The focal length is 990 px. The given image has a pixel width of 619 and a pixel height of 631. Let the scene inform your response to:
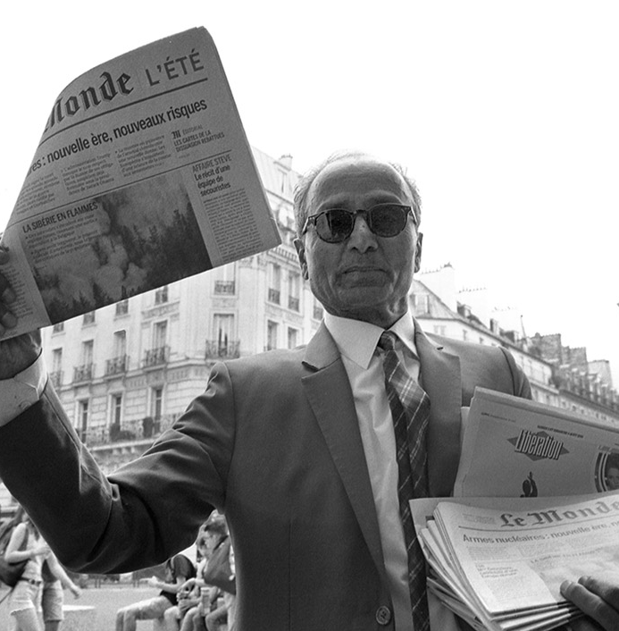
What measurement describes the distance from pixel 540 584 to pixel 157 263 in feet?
2.12

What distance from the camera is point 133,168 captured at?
135cm

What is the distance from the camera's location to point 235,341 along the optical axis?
111ft

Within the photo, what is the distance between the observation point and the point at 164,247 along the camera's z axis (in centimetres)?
133

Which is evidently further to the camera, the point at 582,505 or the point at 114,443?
the point at 114,443

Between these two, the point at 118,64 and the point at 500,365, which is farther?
the point at 500,365

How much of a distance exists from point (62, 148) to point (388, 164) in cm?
61

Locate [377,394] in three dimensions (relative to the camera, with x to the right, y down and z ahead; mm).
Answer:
(117, 136, 1701)

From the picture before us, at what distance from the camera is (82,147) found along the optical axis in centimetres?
137

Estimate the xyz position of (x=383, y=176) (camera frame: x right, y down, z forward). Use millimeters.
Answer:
(130, -243, 1736)

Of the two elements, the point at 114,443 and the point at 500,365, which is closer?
the point at 500,365

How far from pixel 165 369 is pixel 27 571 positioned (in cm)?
2840

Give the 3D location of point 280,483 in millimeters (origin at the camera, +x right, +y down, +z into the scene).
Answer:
(-47, 271, 1597)

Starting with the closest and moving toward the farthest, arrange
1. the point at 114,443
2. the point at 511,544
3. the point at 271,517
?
the point at 511,544
the point at 271,517
the point at 114,443

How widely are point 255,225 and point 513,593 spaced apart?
1.87 feet

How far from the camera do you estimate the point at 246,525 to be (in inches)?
63.6

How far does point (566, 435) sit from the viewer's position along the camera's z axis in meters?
1.44

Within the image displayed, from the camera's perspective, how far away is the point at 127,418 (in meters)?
37.3

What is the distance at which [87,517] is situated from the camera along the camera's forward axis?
56.6 inches

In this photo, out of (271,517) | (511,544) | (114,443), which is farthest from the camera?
(114,443)

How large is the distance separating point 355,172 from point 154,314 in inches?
1397

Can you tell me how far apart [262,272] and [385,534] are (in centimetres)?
3302

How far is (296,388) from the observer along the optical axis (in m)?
1.69
